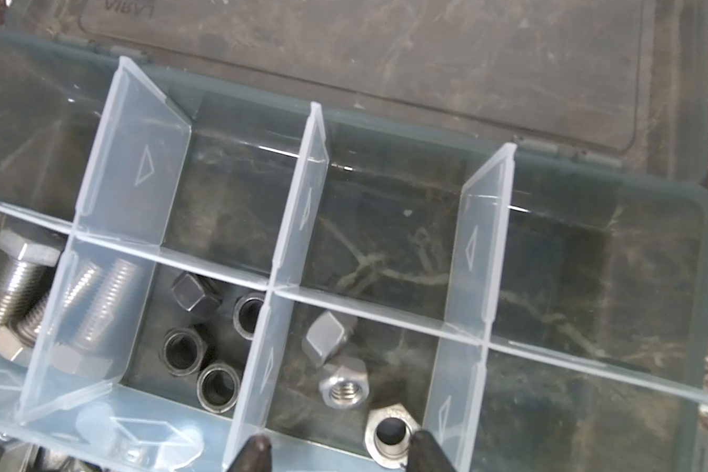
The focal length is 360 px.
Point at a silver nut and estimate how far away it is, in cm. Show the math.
Location: (346, 373)
Edge pixels: (319, 382), (368, 382)
Size in pixels = 368 - 319 = 49 px
Physical size ≈ 2.2 cm
Distance = focal length · physical size / size in pixels = 360 · 2.2 / 49 = 16.2 cm
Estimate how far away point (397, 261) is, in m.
0.175
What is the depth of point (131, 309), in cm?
16.6
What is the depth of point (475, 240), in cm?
13.9
